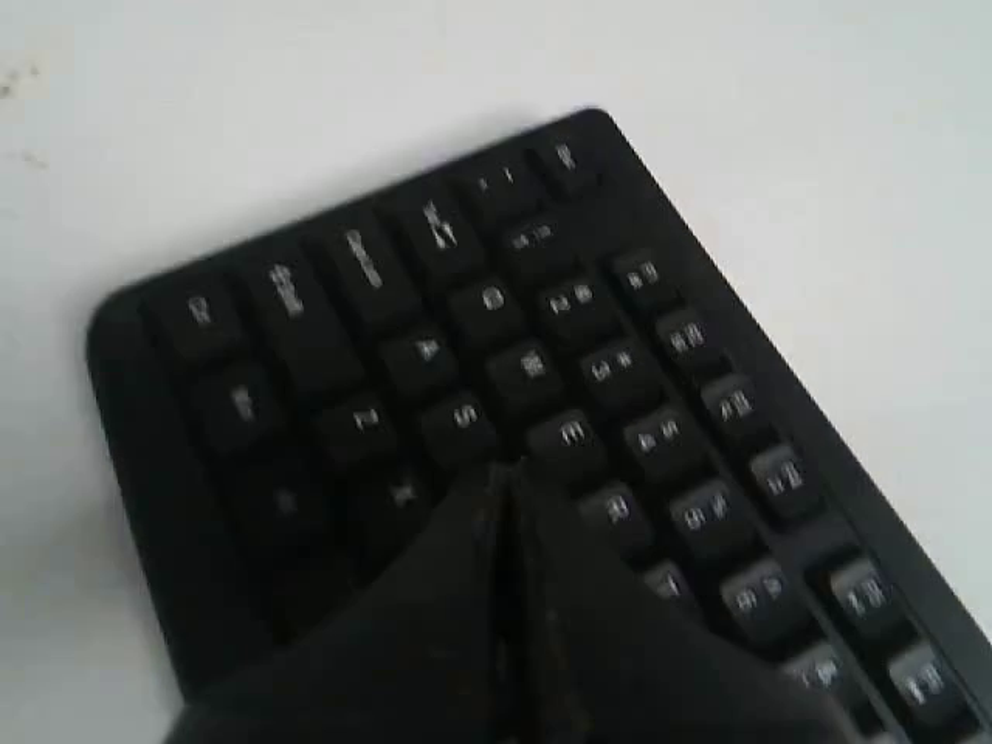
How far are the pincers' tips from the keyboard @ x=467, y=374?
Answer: approx 0.06 m
